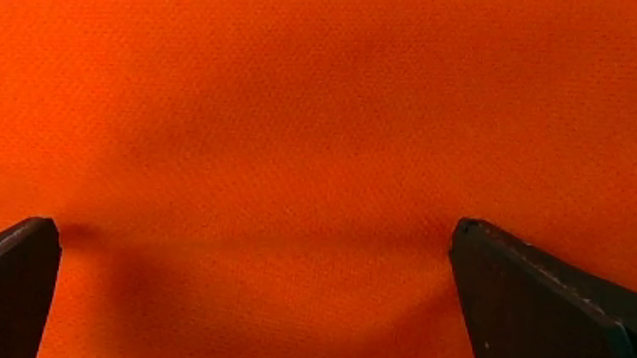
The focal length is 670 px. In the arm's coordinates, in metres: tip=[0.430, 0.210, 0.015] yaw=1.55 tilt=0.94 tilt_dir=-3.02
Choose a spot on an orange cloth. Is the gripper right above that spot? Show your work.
Orange cloth: pixel (254, 145)
Spot straight below the gripper: (254, 233)
Offset right in the picture ≈ 0.001 m
Offset up in the picture ≈ 0.021 m
Picture right, in the arm's axes = (cos(yaw), sin(yaw)) = (cos(1.55), sin(1.55)) = (0.021, 1.000)
Picture up, in the arm's axes = (-sin(yaw), cos(yaw)) = (-1.000, 0.021)
Move = offset right × picture right + offset up × picture up = 0.001 × (0.021, 1.000) + 0.021 × (-1.000, 0.021) = (-0.021, 0.001) m
New position = tip + move = (0.430, 0.210) + (-0.021, 0.001) = (0.409, 0.211) m
Distance to move = √((-0.021)² + 0.001²) = 0.021 m
Lined up (within 0.02 m)? 0.021 ≥ 0.02, so no
